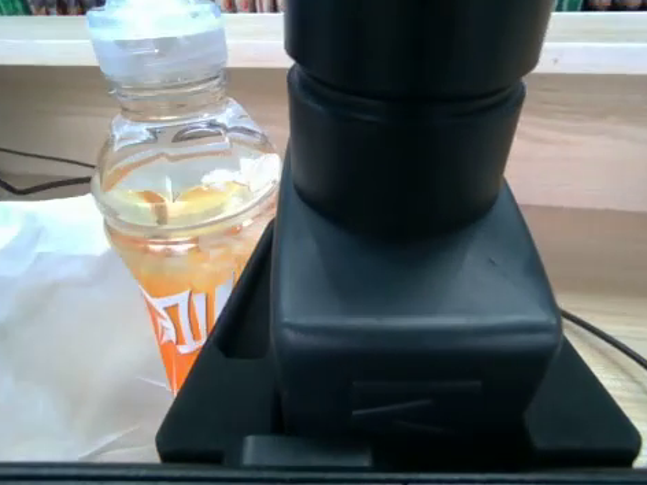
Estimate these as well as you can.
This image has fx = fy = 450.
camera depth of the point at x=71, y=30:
36.5 cm.
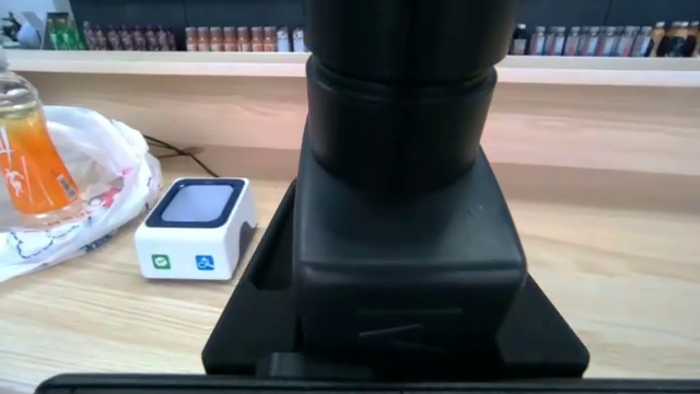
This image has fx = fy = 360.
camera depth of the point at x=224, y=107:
66.9 cm.
